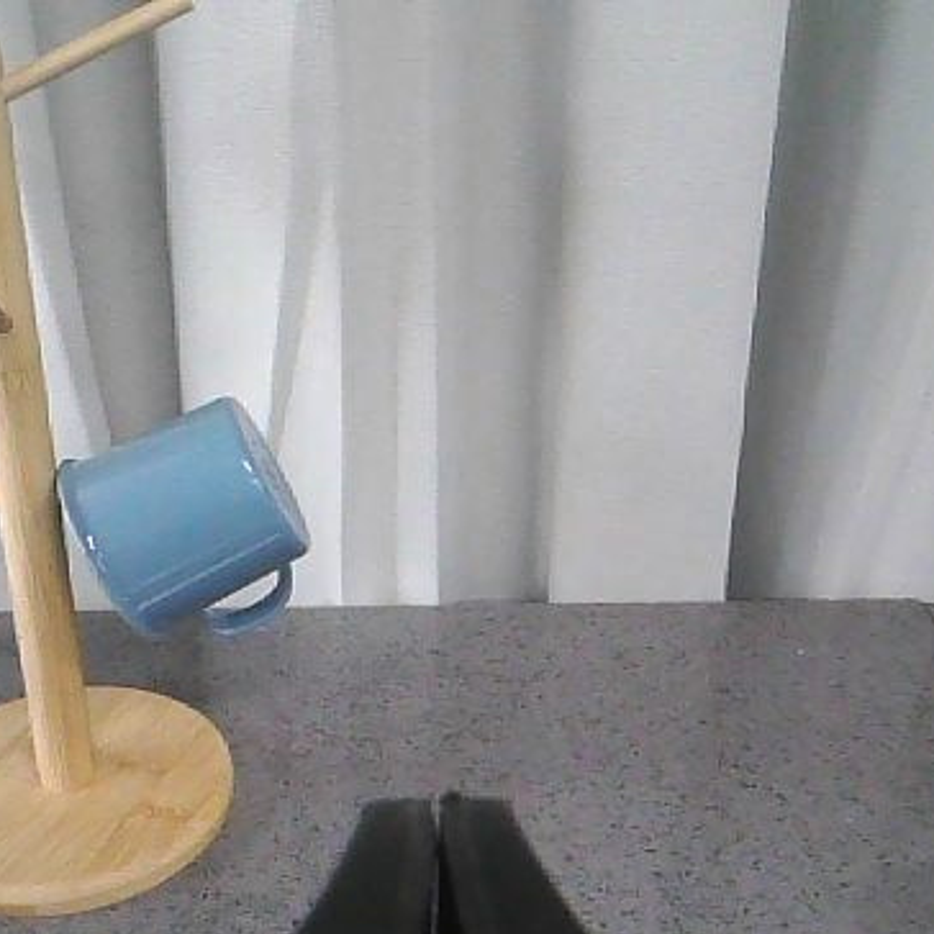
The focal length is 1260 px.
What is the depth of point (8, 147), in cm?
39.7
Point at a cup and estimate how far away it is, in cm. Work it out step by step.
Pixel: (186, 514)
Opposite edges: (95, 571), (290, 491)
Apparent size = √((290 − 95)² + (571 − 491)²) = 211 px
True size ≈ 7.6 cm
Depth = focal length × true size / apparent size = 1260 × 7.6 / 211 = 45.4 cm
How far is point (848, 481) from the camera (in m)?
0.65
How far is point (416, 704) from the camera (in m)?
0.59
